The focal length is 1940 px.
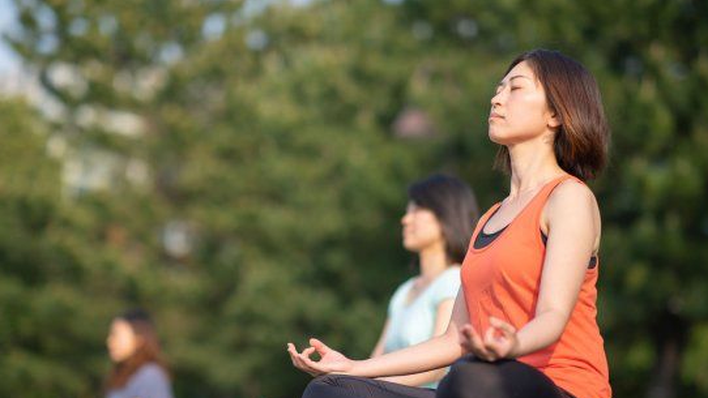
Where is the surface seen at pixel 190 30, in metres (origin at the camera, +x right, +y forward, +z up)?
(-3.49, 41.36, 3.59)

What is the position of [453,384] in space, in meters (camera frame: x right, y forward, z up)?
(0.18, 3.50, -0.33)

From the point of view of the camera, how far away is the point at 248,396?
136 feet

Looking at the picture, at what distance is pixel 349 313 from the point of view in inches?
1173

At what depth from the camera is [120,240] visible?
132 feet

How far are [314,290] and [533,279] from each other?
93.7 ft

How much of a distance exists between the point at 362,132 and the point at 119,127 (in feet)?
39.5

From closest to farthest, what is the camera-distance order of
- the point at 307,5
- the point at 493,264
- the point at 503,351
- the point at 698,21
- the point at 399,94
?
the point at 503,351 < the point at 493,264 < the point at 698,21 < the point at 399,94 < the point at 307,5

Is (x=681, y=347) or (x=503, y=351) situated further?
(x=681, y=347)

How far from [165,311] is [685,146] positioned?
61.9 ft

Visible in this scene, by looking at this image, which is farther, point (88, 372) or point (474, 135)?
point (88, 372)

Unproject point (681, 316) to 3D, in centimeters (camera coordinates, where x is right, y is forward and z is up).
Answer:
(408, 2426, -147)

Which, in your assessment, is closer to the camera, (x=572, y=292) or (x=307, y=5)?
(x=572, y=292)

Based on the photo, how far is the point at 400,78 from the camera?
31904 millimetres

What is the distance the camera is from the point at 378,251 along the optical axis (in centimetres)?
3042

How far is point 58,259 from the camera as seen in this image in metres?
38.1

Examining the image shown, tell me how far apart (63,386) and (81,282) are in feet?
7.10

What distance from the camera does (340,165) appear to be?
32.1m

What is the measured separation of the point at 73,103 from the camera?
4035 cm

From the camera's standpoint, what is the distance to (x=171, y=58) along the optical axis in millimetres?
41516

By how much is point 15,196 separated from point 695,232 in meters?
18.0

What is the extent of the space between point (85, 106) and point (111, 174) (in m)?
1.71

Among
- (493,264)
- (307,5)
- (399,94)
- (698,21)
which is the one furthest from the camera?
(307,5)
